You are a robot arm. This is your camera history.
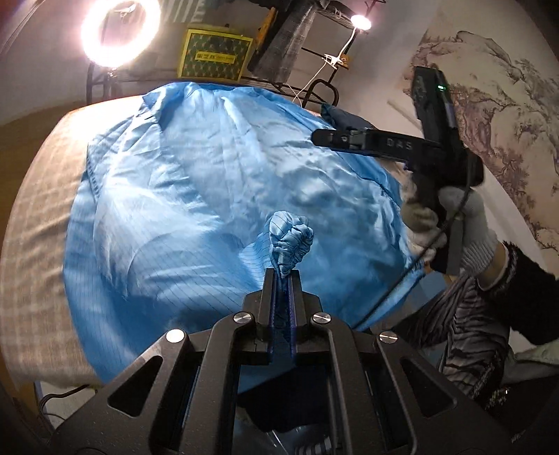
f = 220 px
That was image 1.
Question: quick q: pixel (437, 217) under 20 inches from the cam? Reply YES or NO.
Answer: YES

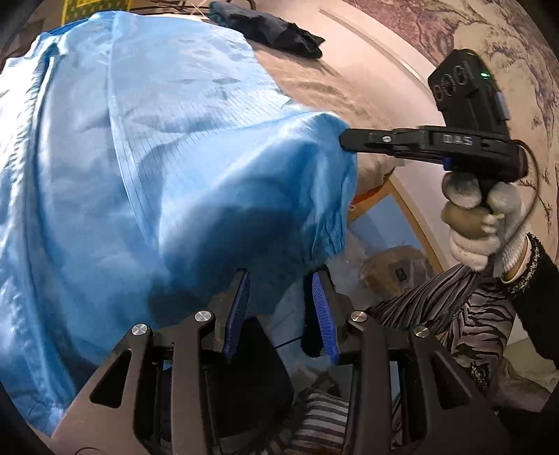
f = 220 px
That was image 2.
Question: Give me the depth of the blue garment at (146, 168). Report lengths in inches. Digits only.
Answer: 5.0

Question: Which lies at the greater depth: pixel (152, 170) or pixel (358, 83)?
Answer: pixel (358, 83)

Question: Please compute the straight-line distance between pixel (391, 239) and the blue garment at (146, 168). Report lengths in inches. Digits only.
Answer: 35.3

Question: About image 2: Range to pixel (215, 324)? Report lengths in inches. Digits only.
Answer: 2.8

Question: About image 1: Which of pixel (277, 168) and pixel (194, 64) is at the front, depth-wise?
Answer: pixel (277, 168)

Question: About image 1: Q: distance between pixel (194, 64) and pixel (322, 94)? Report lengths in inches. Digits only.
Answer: 41.3

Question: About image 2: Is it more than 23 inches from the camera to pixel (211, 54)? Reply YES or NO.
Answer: NO

